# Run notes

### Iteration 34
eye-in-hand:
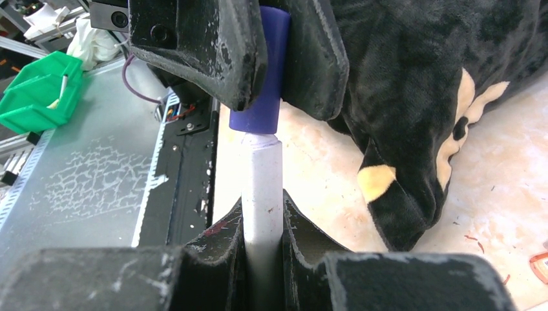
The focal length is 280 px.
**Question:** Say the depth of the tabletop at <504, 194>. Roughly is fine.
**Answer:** The tabletop at <504, 194> sits about 31 cm away.

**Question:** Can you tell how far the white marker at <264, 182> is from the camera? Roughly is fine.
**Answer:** Depth: 8 cm.

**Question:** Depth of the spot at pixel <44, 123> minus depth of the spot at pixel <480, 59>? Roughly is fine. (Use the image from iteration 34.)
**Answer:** It's 43 cm deeper.


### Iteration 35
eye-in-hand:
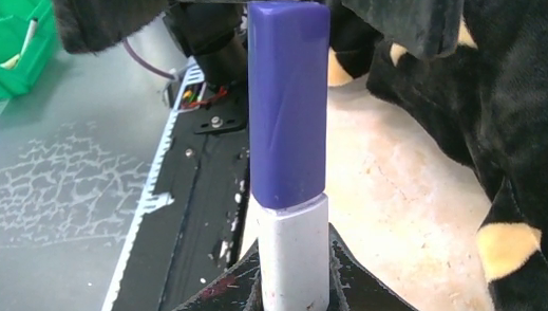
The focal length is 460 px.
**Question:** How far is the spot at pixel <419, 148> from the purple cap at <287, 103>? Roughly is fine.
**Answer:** Around 40 cm, point to point.

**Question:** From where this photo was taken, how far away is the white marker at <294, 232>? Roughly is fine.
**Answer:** Somewhere near 8 cm.

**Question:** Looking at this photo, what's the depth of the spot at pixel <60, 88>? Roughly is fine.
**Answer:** Roughly 77 cm.

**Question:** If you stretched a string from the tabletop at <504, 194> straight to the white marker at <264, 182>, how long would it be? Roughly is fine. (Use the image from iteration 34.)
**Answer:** Roughly 35 cm in a straight line.

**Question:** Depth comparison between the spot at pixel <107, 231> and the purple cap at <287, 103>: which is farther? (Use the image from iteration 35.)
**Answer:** The spot at pixel <107, 231>.

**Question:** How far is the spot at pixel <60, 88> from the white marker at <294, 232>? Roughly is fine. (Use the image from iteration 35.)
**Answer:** It comes to 78 cm.

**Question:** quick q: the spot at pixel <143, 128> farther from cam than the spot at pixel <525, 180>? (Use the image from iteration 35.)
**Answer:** yes

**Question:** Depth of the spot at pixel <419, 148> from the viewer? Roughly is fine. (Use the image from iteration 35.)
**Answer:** That's 44 cm.

